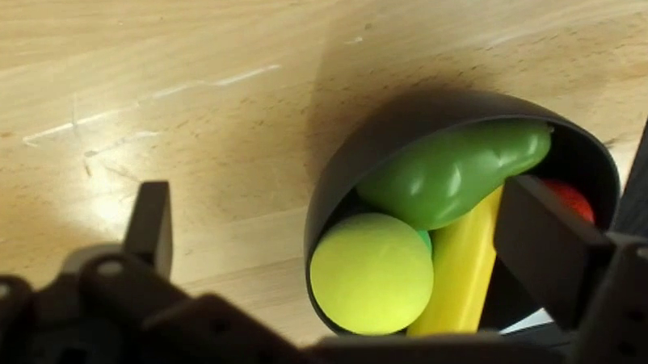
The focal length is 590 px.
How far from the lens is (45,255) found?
33.8 cm

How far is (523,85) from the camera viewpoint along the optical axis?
1.137 ft

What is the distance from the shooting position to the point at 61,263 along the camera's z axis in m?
0.34

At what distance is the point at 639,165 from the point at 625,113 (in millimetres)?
1476

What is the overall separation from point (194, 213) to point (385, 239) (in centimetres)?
11.5

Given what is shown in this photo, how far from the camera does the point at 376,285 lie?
0.31 m

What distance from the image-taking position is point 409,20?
0.998 ft

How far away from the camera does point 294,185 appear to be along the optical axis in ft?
1.15

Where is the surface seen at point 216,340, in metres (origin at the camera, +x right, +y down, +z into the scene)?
(-0.016, 0.023, 0.084)

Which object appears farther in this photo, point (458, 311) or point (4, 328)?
point (458, 311)

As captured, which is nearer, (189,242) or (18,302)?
(18,302)

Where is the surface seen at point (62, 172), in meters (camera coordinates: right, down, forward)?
(-0.141, -0.005, 0.306)

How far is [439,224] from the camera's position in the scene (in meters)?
0.32

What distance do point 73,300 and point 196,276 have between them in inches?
10.87

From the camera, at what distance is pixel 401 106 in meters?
0.33

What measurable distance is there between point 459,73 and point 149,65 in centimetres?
16.5

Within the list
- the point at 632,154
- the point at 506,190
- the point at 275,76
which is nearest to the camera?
the point at 506,190

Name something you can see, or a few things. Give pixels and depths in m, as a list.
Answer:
- yellow ball (373,274): 0.305 m
